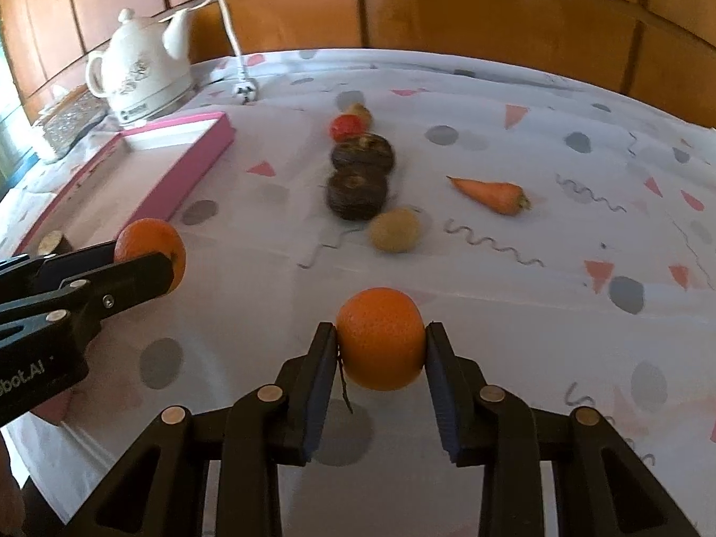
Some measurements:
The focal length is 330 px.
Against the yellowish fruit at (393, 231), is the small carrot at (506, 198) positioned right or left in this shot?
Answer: Right
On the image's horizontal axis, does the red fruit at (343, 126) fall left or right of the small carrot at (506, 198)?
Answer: Left
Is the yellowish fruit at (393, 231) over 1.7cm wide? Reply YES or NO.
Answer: YES
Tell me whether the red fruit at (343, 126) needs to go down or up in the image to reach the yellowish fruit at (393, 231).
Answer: Down
